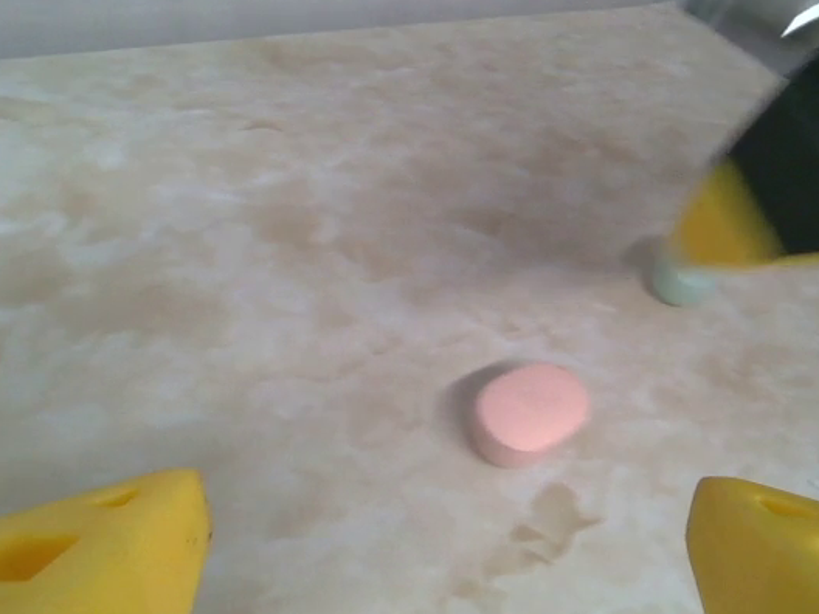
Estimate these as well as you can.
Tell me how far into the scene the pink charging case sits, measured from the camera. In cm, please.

28.5

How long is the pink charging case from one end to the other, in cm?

6.2

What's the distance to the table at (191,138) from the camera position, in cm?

39.4

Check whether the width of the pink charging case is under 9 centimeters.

Yes

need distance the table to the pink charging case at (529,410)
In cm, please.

27.7

